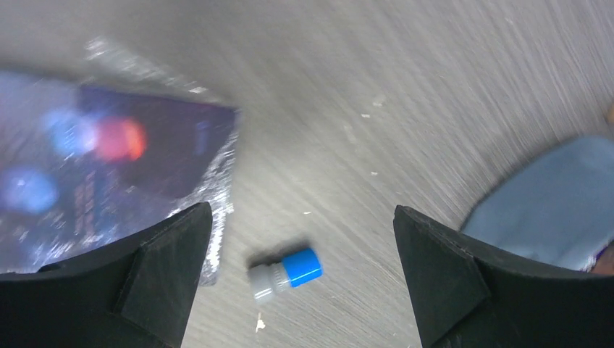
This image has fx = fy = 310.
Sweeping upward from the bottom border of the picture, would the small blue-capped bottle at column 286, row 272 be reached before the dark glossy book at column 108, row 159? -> Yes.
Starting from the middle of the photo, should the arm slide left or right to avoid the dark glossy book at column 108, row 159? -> Right.
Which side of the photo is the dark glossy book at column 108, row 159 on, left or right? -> Left.
